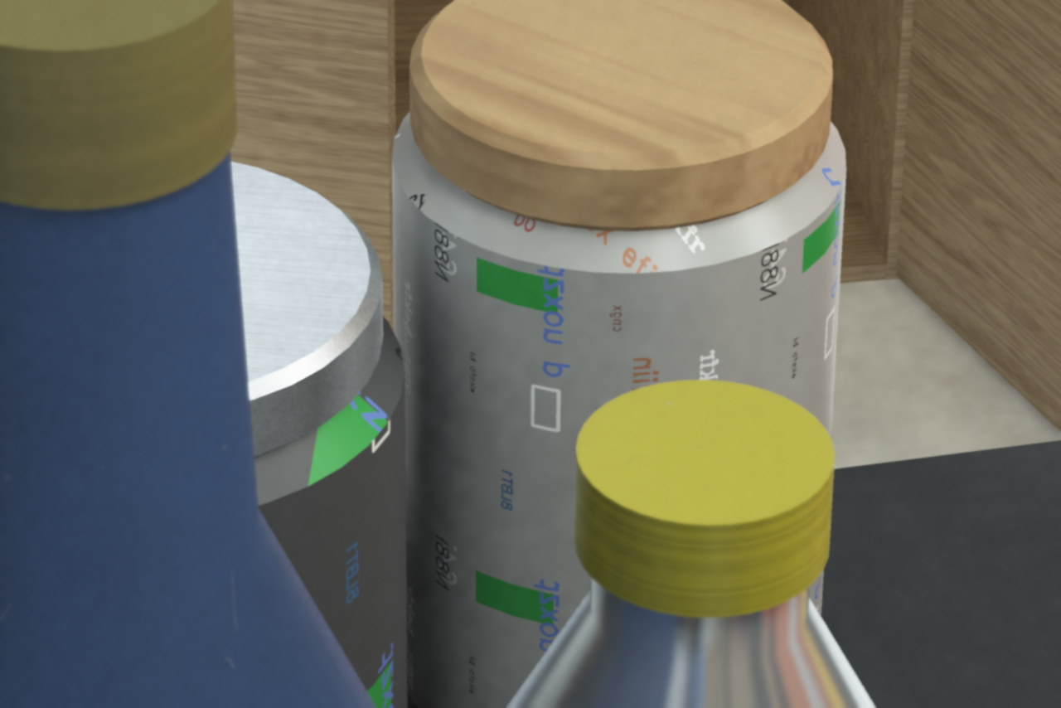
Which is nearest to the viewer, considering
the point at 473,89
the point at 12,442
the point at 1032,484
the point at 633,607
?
the point at 12,442

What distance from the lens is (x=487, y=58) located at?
74.3 centimetres

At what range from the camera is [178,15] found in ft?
1.33

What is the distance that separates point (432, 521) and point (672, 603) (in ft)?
0.90

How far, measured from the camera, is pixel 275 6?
7.758ft

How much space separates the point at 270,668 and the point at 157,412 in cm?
3.5

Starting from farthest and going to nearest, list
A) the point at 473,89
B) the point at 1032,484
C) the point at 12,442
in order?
the point at 1032,484 → the point at 473,89 → the point at 12,442

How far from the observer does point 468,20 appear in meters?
0.75

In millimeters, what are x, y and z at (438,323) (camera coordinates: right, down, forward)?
(-16, -5, 746)

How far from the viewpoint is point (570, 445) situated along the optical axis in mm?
743

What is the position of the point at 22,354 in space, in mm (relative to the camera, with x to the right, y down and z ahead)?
(-49, 0, 418)

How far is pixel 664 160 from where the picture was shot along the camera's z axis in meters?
0.72

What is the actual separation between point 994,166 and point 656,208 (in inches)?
71.34

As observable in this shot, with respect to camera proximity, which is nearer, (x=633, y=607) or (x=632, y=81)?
(x=633, y=607)

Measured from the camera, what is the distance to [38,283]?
41.3 cm

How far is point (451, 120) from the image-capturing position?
2.388ft

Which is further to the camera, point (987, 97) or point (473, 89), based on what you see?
point (987, 97)

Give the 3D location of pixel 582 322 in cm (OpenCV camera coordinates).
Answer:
(0.9, -0.5, 72.9)

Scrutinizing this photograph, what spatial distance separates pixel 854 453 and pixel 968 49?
24.2cm

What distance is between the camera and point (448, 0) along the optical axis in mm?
2828

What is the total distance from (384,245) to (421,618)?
5.409 feet

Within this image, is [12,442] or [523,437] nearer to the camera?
[12,442]

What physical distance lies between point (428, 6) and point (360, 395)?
2.12 meters
